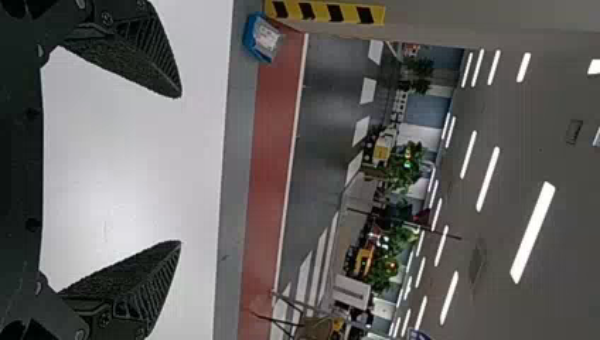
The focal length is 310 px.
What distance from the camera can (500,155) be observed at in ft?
17.71

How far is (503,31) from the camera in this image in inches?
66.03

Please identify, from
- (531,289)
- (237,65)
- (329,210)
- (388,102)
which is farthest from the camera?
(388,102)

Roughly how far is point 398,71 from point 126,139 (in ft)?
43.88

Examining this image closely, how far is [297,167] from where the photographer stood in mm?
3494

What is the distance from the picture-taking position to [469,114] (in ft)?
29.21

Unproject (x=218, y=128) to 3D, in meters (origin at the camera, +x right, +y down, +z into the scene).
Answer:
(-0.128, -0.064, 0.482)

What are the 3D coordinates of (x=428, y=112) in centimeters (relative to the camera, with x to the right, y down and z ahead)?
(524.4, -230.1, 1253.2)

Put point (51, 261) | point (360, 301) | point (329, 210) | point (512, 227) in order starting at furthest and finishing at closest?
point (360, 301) → point (329, 210) → point (512, 227) → point (51, 261)

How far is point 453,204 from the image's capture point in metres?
8.18

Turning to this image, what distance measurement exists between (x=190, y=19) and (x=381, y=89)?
31.003ft

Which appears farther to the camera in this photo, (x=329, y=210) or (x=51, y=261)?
(x=329, y=210)

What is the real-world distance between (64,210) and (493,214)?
586.9 cm

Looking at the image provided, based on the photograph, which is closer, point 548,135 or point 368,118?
point 548,135

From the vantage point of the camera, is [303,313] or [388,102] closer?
[303,313]

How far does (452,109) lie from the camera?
463.20 inches

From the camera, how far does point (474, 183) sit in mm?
6622

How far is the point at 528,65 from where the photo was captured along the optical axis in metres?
5.03

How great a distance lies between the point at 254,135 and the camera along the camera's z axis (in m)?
2.32

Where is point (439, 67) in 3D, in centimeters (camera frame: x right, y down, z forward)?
(556.9, -405.9, 1219.4)

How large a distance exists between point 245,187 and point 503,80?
6366 millimetres

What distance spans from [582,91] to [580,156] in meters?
0.79

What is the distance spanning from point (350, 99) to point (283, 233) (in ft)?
9.85
